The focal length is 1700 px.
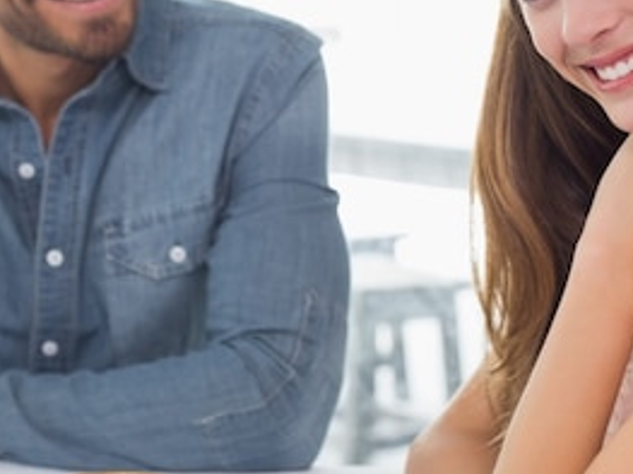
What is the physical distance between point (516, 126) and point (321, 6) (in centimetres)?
170

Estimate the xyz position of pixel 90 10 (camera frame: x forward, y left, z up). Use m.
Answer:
(1.90, 0.25, 0.25)

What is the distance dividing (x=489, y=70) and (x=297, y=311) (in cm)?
43

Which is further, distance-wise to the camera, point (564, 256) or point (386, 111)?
point (386, 111)

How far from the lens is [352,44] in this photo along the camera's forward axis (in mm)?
3155

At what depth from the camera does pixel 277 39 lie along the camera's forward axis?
1957 mm

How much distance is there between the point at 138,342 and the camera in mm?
1911

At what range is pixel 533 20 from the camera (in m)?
1.24

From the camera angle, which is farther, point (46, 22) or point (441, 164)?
point (441, 164)

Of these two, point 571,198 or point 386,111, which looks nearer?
point 571,198

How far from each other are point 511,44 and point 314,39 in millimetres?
589

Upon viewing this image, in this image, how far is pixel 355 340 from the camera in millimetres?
3250

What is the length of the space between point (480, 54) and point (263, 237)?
1536 mm

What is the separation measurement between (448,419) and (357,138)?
67.0 inches

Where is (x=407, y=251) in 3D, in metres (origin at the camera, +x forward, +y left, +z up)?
(3.26, -0.18, -0.03)

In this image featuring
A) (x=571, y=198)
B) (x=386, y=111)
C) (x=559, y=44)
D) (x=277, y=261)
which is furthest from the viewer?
(x=386, y=111)

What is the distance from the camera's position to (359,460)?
3.30 m

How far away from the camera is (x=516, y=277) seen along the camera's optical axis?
1.47 metres

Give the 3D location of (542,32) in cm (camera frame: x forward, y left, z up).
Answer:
(124, -17, 15)

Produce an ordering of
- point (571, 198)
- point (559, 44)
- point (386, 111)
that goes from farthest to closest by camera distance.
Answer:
point (386, 111), point (571, 198), point (559, 44)

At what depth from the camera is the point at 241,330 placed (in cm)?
175

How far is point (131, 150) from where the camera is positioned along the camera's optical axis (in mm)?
1897

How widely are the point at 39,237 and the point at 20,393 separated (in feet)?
0.97
